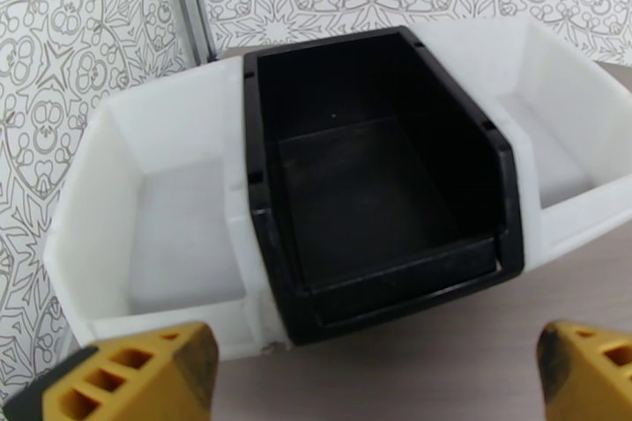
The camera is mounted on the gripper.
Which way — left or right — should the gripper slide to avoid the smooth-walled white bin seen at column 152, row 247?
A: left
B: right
B
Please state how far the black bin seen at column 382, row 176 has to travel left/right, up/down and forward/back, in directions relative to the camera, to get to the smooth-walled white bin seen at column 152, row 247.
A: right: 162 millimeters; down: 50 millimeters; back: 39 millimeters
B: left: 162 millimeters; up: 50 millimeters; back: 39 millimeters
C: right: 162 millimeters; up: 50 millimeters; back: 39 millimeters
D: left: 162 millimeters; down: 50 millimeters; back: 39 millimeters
D
